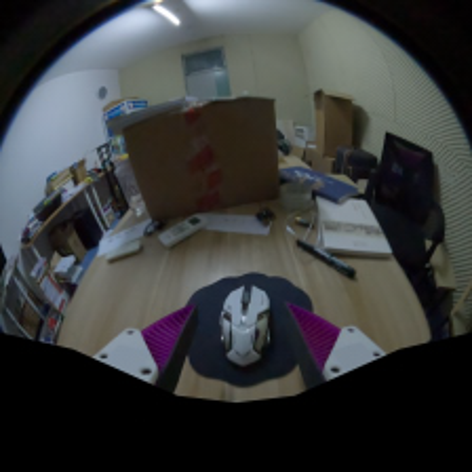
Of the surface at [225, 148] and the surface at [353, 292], the surface at [225, 148] is higher.
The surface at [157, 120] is 298 mm above the tabletop.
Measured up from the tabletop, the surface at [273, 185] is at 47 mm.
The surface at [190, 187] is 88 mm above the tabletop.
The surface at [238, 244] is 0 mm above the tabletop.
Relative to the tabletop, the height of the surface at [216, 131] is 228 mm.
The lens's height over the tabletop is 265 mm.
